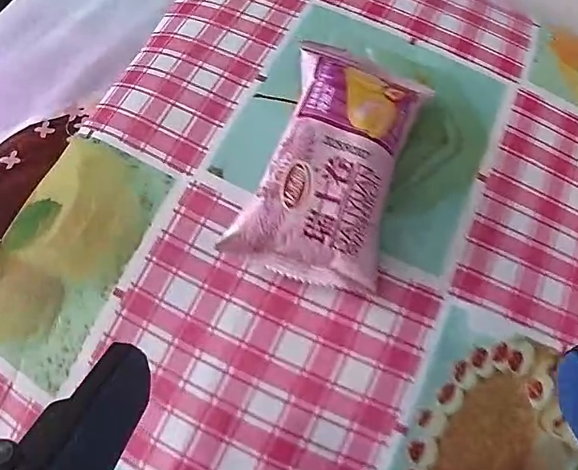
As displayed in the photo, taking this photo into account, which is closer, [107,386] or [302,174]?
[107,386]

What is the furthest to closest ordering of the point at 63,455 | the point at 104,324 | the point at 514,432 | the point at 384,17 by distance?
the point at 384,17
the point at 104,324
the point at 514,432
the point at 63,455

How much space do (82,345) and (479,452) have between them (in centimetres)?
17.0

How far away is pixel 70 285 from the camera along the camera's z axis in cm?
20.6

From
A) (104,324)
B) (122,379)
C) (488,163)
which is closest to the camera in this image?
(122,379)

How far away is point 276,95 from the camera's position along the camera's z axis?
0.236m

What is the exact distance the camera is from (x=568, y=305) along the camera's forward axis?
20.0cm

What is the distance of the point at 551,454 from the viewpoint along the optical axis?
0.172 meters

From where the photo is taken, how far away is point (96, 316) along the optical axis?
0.659ft

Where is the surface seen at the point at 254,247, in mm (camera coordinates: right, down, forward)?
(-13, 5, 189)

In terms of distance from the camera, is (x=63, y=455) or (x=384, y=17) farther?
(x=384, y=17)

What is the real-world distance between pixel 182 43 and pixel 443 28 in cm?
14.4

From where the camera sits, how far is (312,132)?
0.627ft

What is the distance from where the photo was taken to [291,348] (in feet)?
0.639

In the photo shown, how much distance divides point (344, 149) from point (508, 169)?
0.091m

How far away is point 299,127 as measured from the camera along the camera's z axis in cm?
19.3

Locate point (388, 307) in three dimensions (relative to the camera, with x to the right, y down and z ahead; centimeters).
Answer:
(4.1, 3.0, 20.2)

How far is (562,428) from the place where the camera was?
177 mm

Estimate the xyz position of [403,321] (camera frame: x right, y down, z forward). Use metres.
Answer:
(0.047, 0.036, 0.199)

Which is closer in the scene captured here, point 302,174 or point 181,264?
point 302,174

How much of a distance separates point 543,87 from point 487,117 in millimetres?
44

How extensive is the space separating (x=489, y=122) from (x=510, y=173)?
0.095ft

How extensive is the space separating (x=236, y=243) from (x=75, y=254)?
8.1 centimetres
